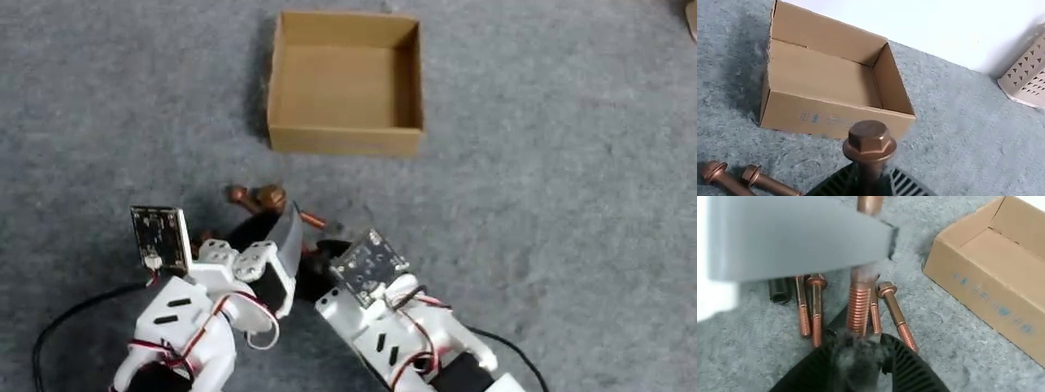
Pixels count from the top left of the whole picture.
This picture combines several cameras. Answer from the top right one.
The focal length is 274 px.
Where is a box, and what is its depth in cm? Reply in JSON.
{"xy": [831, 113], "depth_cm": 26.3}
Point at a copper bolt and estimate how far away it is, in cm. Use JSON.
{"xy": [868, 143], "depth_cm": 9.8}
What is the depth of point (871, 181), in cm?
11.0
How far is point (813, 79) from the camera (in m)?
0.338
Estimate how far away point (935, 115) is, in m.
0.416
